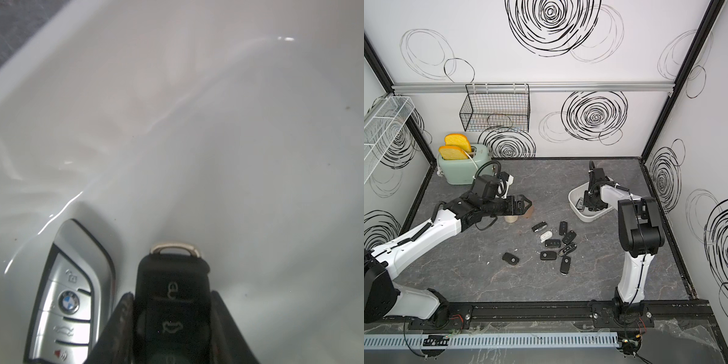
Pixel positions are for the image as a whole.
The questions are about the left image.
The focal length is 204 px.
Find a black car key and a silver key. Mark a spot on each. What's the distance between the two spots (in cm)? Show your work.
Black car key: at (168, 271), depth ≈ 8.6 cm
Silver key: at (70, 293), depth ≈ 10.4 cm
Difference in the image plane ≈ 5.3 cm
Depth difference = 10.4 − 8.6 = 1.8 cm
Distance = √(difference in the image plane² + depth difference²) = √(5.3² + 1.8²) = 5.6 cm
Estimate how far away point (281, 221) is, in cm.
11.0
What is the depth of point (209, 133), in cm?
11.1
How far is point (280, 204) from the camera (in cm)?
11.0
